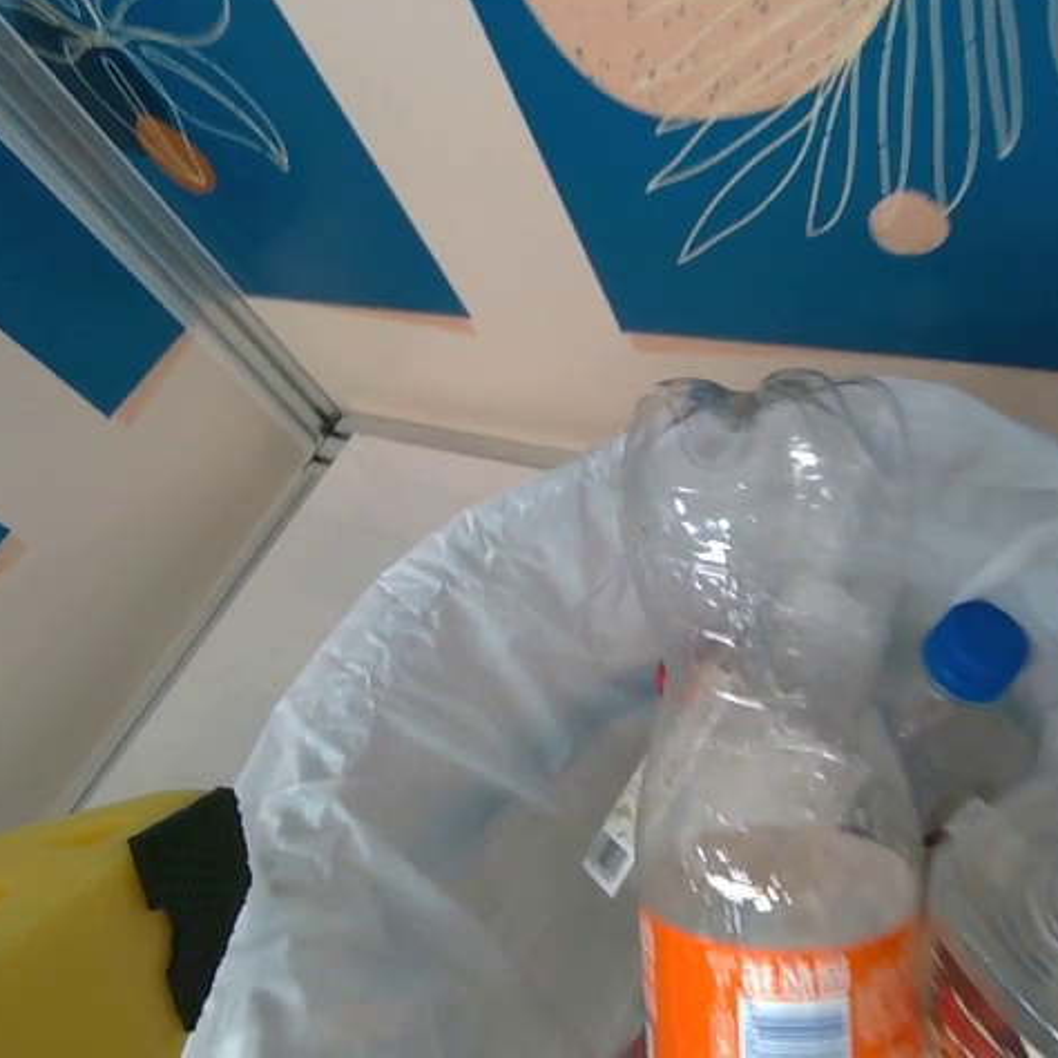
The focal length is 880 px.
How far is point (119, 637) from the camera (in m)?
0.722
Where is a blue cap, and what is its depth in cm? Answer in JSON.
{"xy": [976, 652], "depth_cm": 29.3}
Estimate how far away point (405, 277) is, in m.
0.605
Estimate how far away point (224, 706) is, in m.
0.655
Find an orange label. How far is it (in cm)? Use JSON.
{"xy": [793, 987], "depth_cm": 18.9}
